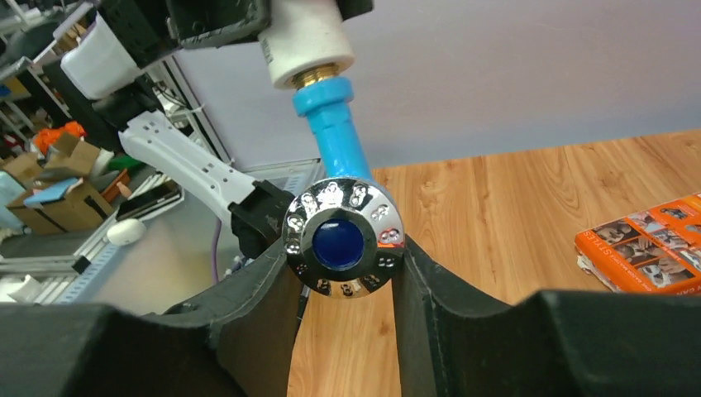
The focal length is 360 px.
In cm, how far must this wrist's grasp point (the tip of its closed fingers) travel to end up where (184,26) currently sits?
12.9

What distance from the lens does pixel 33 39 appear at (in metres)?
0.531

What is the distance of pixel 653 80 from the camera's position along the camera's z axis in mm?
558

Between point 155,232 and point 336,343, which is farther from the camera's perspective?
point 155,232

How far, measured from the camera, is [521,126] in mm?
647

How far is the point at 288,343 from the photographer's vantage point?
0.108m

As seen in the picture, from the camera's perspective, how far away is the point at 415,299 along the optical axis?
0.262 feet

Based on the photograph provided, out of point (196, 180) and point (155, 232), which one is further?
point (155, 232)

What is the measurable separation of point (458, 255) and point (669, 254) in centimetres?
22.5

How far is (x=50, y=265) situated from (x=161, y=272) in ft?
0.968

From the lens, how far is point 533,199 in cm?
52.9

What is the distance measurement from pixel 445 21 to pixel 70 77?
0.529m

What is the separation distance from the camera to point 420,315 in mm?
78

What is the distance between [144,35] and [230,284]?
0.281m

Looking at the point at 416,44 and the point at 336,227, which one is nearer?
the point at 336,227

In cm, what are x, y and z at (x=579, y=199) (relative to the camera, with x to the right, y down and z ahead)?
(33.4, 0.5, 50.4)

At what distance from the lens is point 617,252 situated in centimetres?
39.9

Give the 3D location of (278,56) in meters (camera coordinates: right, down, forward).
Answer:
(-0.028, -0.057, 0.144)

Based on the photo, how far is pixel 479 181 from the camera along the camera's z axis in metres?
0.592

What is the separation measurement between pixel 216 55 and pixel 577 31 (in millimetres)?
621

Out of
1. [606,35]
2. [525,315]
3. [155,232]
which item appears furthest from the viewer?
[155,232]

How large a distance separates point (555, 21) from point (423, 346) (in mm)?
627

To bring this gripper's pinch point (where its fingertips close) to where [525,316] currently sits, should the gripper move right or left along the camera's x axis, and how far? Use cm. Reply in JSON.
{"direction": "right", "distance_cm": 2.5}

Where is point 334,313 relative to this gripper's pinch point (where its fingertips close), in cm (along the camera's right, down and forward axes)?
(-1.1, 13.8, 32.2)

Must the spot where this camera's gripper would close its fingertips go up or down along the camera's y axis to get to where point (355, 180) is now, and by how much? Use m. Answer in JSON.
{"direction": "up", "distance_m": 0.023}

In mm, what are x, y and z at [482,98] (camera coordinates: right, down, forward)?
(242, -176, 631)

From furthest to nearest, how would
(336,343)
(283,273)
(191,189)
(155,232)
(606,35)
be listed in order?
(155,232)
(606,35)
(191,189)
(336,343)
(283,273)
